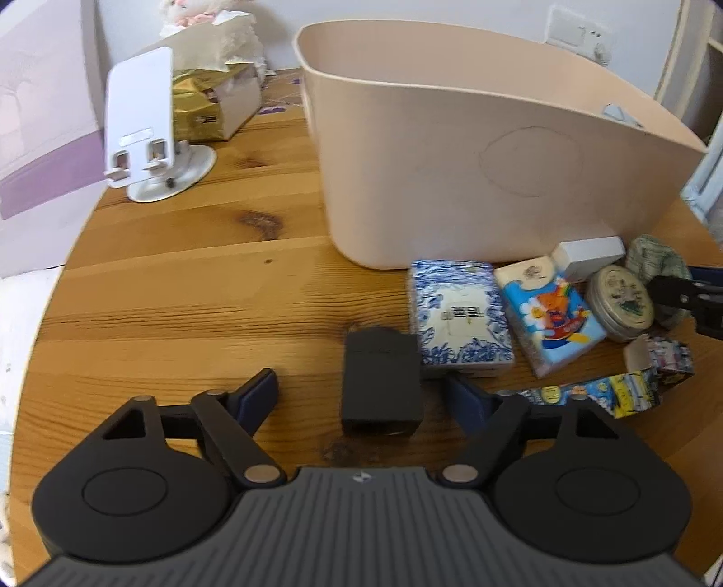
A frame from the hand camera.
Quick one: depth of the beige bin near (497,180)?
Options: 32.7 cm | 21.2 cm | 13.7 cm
13.7 cm
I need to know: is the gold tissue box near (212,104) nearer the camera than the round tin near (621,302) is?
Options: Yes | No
No
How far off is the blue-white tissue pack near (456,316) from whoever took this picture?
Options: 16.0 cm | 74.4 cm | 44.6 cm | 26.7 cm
16.0 cm
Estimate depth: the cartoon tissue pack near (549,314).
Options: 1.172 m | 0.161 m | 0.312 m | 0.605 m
0.161 m
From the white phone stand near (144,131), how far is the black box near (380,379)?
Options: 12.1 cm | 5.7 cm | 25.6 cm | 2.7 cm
25.6 cm
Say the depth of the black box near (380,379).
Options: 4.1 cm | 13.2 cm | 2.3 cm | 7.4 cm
13.2 cm
